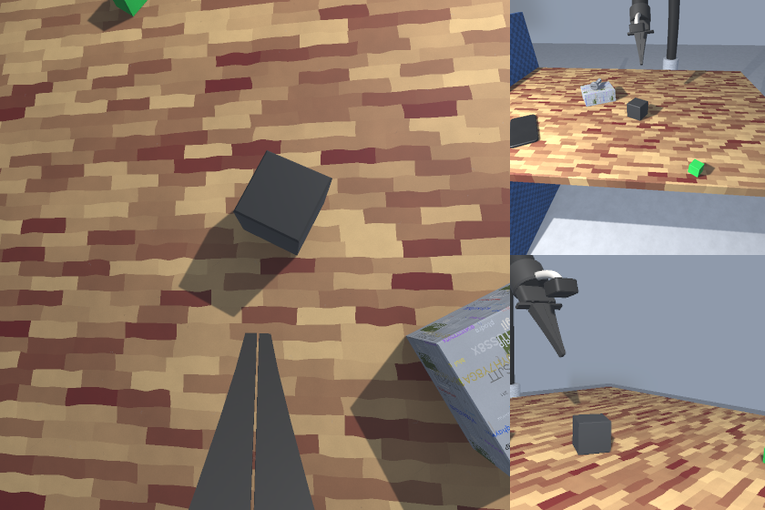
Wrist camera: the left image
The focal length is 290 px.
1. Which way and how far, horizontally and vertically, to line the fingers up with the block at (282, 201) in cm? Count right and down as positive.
(+1.4, -1.5)
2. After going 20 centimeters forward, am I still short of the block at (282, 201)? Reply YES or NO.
NO
